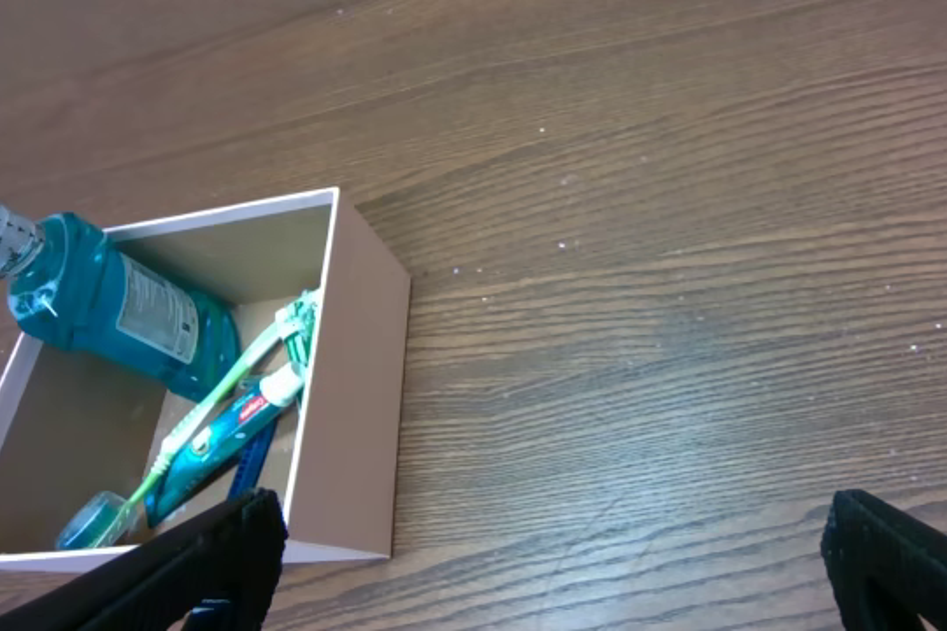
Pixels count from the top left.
Sideways, where's the bottle at [111, 314] compared to the fingertips?
Options: left: 24 cm | right: 24 cm
left: 24 cm
How far into the scene is the bottle at [111, 314], counting from the camera?
Options: 31 cm | 52 cm
31 cm
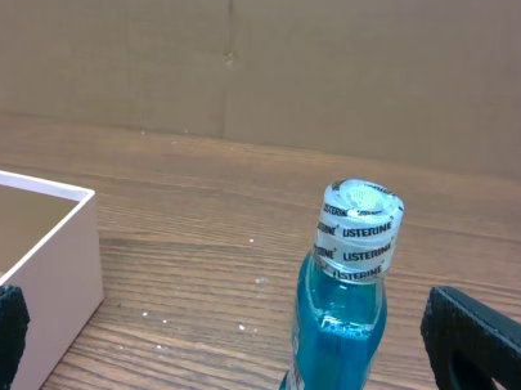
Sideways, where's the bottle at [345, 301] compared to the fingertips?
Options: right: 5 cm | left: 5 cm
right: 5 cm
How far into the scene is the bottle at [345, 301], counting from the camera?
Options: 35 cm | 24 cm | 16 cm | 11 cm
16 cm
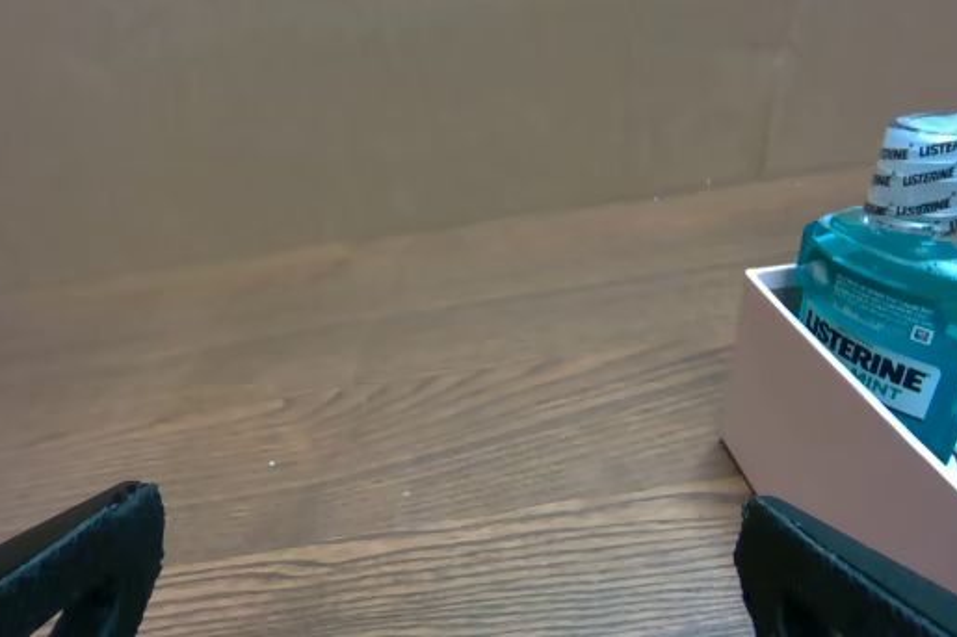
Sideways, where's the bottle at [902, 294] compared to the fingertips?
Options: right: 16 cm | left: 16 cm
right: 16 cm
How far into the scene is the bottle at [902, 294], counting from the camera?
Options: 45 cm | 95 cm | 10 cm | 21 cm
21 cm
